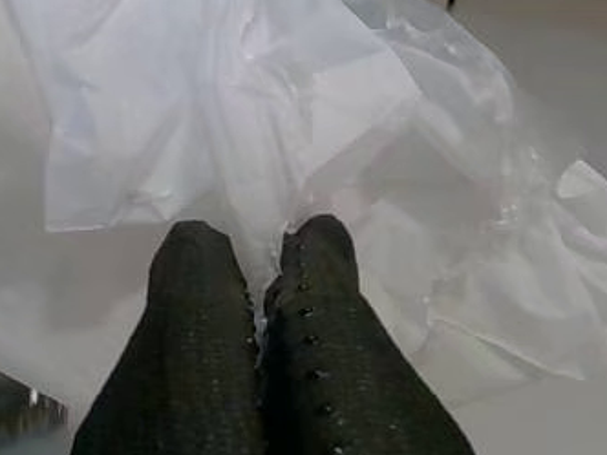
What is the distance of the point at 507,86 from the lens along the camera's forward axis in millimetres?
130

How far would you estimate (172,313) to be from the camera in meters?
0.070

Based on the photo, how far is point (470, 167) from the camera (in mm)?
126

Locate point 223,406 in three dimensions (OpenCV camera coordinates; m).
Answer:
(-0.007, 0.015, 0.062)

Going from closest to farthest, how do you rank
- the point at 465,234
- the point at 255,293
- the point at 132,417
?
the point at 132,417, the point at 255,293, the point at 465,234

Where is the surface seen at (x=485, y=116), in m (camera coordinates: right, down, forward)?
(0.029, -0.018, 0.125)

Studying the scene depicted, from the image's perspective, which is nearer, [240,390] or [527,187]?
[240,390]

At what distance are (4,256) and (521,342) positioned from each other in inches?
3.43

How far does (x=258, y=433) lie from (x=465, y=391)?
79 mm

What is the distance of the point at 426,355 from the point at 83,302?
0.193ft

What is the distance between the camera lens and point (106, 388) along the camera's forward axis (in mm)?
66

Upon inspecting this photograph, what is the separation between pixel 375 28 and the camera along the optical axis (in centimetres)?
12.3

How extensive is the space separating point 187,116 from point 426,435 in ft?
0.188

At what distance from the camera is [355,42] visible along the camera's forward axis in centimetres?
11.5

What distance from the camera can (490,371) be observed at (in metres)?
0.131

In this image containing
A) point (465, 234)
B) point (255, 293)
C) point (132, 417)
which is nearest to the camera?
point (132, 417)

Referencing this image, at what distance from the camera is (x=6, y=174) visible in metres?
0.107

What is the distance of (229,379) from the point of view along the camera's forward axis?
6.4 cm

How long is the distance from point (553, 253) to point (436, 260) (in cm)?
2.1

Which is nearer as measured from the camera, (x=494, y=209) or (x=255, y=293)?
(x=255, y=293)

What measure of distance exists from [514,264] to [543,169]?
1.8cm

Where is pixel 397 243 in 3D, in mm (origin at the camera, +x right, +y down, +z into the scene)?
(15, 3, 125)

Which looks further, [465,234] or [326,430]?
[465,234]
